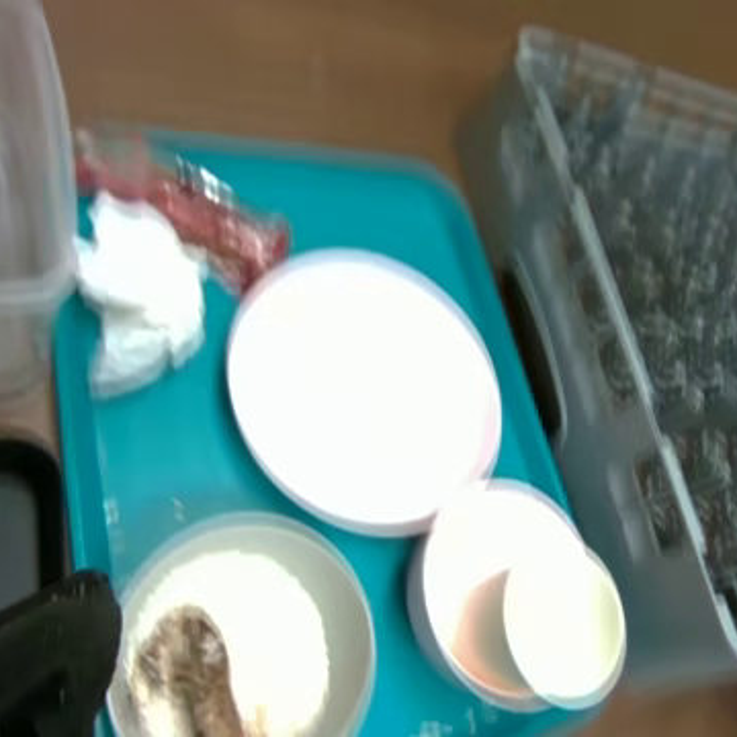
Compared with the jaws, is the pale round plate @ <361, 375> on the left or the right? Left
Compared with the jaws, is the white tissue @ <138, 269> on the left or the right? Left
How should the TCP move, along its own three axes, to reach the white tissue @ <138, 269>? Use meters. Left by 0.164 m; down by 0.037 m; forward by 0.278 m
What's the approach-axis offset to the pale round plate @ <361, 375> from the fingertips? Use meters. About 0.322 m
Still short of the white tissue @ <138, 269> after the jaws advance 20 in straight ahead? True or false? False
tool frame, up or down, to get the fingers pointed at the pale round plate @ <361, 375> Down
